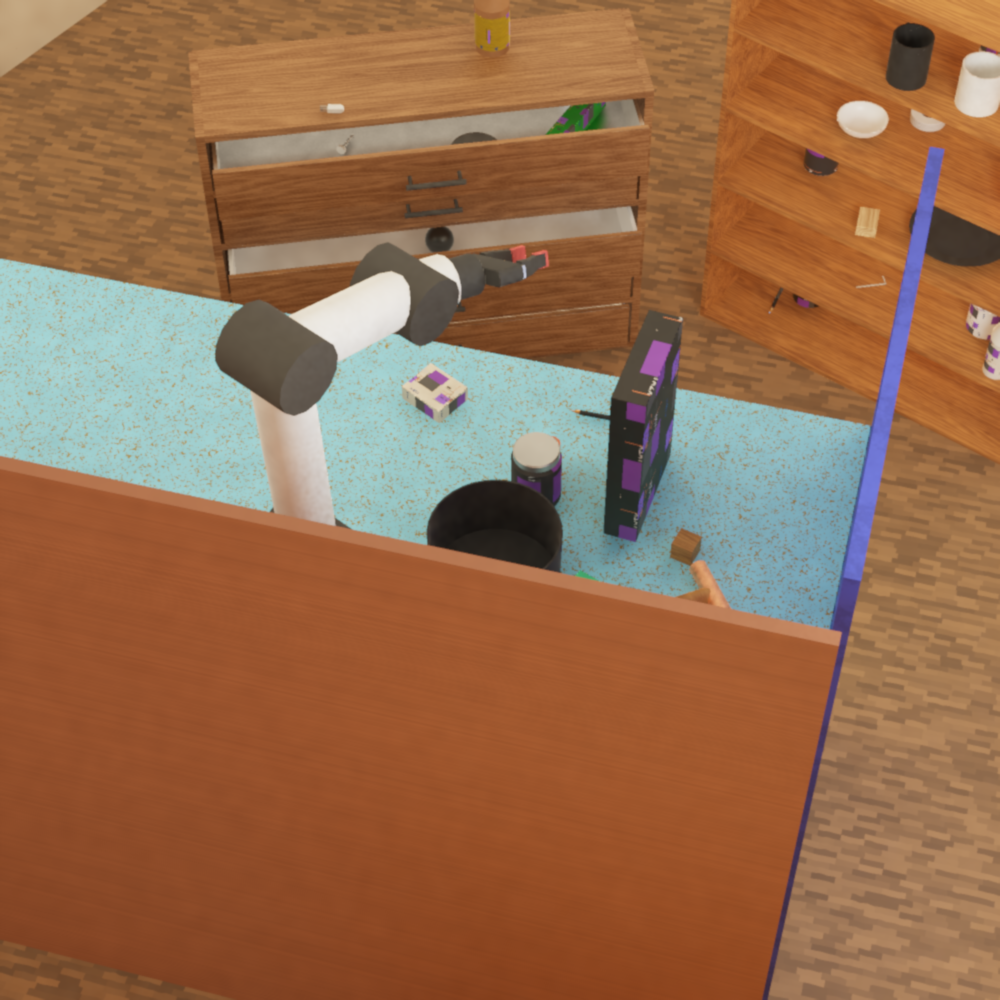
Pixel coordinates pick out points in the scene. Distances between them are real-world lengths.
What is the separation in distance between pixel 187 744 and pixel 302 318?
66.2 cm

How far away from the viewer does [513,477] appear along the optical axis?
3.046 m

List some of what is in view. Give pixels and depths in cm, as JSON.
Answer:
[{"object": "block", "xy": [685, 547], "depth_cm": 299.6}, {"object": "jar", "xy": [538, 464], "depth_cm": 300.1}]

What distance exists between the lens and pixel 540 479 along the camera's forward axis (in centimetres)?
301.6

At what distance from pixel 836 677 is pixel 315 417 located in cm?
75.1

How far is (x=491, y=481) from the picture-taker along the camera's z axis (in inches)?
117.17

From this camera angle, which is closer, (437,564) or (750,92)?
(437,564)

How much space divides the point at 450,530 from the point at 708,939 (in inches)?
28.01

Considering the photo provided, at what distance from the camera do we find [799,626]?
7.434 feet

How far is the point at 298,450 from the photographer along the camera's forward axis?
262.5cm

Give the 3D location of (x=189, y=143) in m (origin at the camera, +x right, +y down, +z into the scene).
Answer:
(-0.763, -0.877, 4.903)

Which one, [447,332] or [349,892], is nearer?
[349,892]

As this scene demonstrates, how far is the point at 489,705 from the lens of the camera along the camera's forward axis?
253.5cm

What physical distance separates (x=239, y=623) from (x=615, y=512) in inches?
27.59

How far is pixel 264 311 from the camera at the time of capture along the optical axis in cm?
251.9

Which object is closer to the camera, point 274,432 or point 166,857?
point 274,432

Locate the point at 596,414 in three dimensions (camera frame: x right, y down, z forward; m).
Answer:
(0.155, -0.137, 3.202)

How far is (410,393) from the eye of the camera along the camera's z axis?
320.7cm
